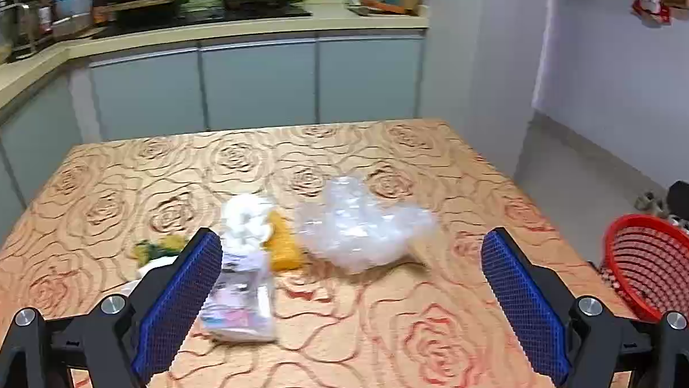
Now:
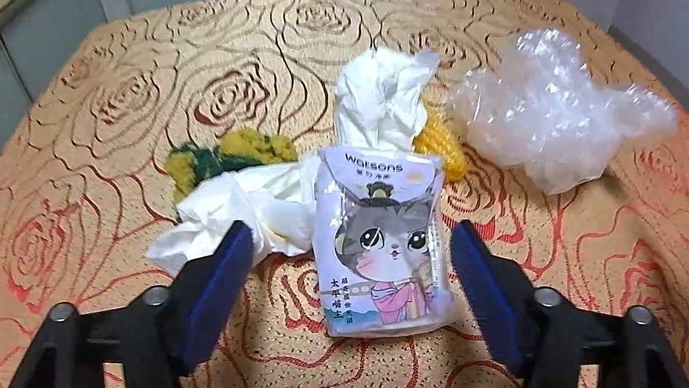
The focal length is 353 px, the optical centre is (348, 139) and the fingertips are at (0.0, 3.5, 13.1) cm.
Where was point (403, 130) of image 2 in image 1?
[255, 238]
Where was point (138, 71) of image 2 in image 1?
[112, 190]
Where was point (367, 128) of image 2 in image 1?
[236, 236]
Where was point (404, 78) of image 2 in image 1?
[256, 210]
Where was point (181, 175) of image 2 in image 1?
[140, 257]
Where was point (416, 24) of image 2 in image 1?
[302, 163]
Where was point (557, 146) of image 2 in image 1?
[349, 245]
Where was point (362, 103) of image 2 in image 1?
[233, 224]
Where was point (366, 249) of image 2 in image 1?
[219, 290]
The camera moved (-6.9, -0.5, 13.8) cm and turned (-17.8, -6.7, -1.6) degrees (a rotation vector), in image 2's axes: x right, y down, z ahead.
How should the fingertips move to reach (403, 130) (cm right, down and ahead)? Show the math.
In image 1: (255, 238)
Lens distortion: too large to triangulate
Depth by eye ~ 15.8 cm
Right of the camera = (x - centre x) * depth / focal length = (403 - 348) * 15.8 / 353 = 2.5 cm
Down from the camera = (y - centre y) * depth / focal length = (130 - 139) * 15.8 / 353 = -0.4 cm
Offset = (right, down, depth) - fingertips = (2.5, -0.4, 15.8) - (0.0, 3.5, 13.1) = (2.5, -3.9, 2.7) cm
Is that point where the fingertips would close? no
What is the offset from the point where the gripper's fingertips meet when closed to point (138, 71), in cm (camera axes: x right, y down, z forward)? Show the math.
In image 1: (112, 190)
Lens distortion: too large to triangulate
Depth by eye ~ 27.1 cm
Right of the camera ~ -18.8 cm
Down from the camera ~ -6.0 cm
Offset = (right, down, depth) - fingertips = (-18.8, -6.0, 27.1) - (0.0, 3.5, 13.1) = (-18.8, -9.5, 14.0) cm
Is that point where the fingertips would close? no
